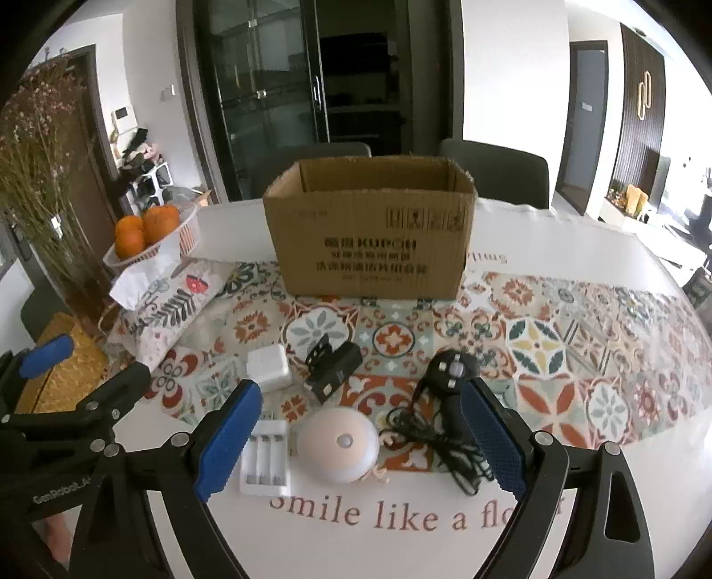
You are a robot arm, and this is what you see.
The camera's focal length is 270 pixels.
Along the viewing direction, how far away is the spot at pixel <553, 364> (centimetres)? 26.8 centimetres.
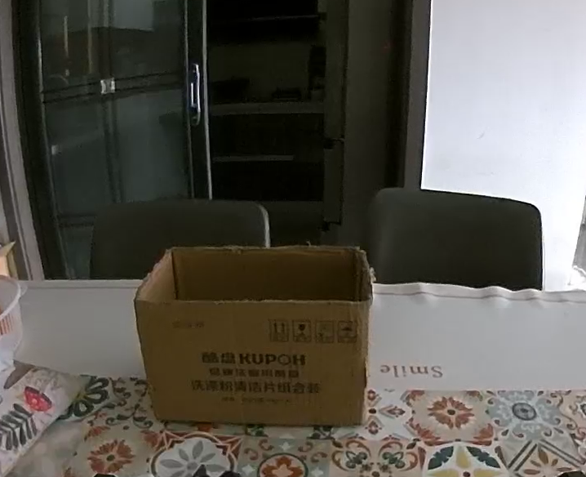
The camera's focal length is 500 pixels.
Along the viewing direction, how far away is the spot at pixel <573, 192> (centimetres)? 157.3 centimetres.
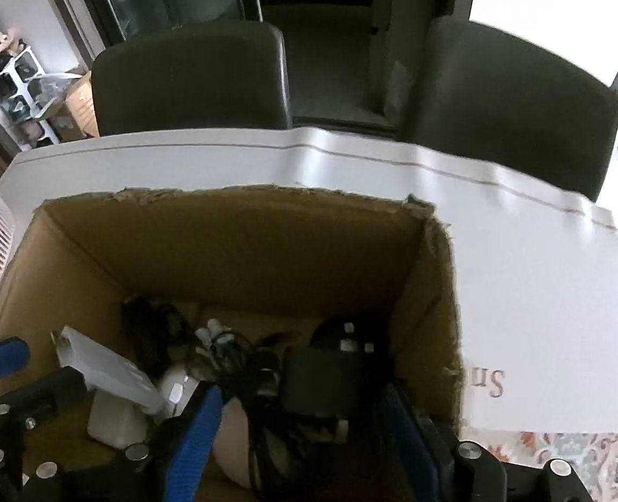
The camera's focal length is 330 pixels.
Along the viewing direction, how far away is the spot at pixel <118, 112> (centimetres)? 46.4 centimetres.
